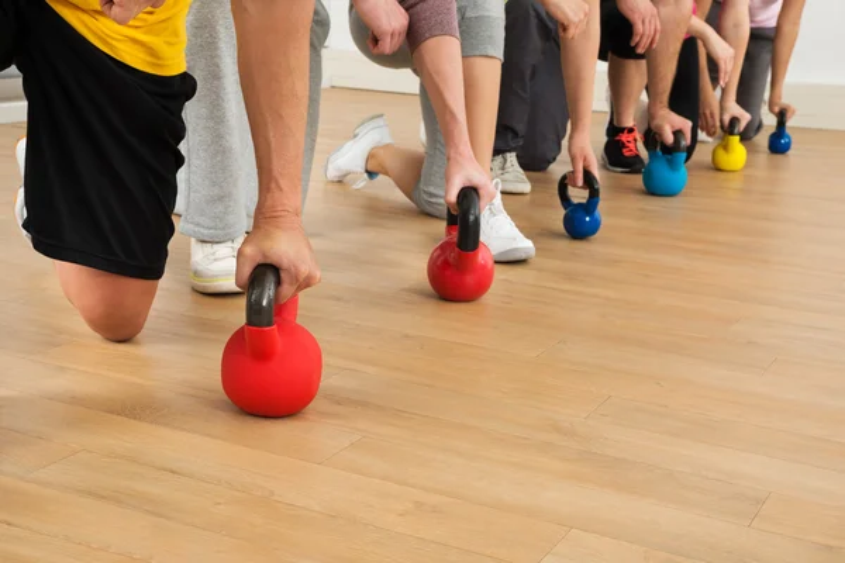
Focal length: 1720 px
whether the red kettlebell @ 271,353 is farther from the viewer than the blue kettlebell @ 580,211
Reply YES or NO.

NO

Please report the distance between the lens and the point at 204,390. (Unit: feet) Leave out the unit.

9.9

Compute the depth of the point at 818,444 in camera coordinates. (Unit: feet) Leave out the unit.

9.5

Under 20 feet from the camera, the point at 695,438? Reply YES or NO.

YES

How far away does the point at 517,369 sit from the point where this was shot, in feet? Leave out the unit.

10.3

